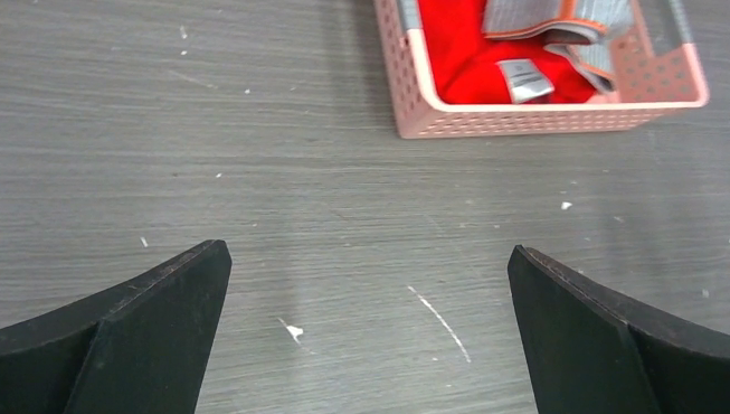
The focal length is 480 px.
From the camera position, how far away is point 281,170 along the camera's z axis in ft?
1.24

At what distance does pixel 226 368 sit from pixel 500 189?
0.897 ft

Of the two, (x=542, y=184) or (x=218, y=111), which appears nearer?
(x=218, y=111)

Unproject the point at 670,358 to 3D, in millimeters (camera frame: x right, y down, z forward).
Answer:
(44, 22, 69)

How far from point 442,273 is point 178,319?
0.31 metres

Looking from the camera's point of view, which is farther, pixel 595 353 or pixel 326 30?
pixel 326 30

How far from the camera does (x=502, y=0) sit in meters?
0.38

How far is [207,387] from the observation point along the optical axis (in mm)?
328

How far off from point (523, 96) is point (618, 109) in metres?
0.10

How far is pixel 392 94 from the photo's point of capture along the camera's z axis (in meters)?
0.41

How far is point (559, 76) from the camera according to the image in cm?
40.9

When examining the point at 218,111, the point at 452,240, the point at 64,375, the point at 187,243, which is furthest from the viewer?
the point at 452,240

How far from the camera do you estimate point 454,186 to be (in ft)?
1.39

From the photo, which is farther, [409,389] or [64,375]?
[409,389]

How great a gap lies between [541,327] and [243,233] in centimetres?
27.3

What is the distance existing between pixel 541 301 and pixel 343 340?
262 millimetres

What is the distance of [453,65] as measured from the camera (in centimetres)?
36.8

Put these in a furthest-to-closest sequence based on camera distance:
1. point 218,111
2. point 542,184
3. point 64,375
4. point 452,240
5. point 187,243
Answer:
point 542,184 → point 452,240 → point 218,111 → point 187,243 → point 64,375

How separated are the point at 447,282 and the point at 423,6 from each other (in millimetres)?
228

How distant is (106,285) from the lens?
12.71 inches

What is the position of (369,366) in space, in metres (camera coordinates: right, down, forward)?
(0.004, 0.120, 0.365)

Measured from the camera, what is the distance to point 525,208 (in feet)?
1.45

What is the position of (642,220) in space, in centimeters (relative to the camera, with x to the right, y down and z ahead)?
(28.4, 1.4, 48.5)
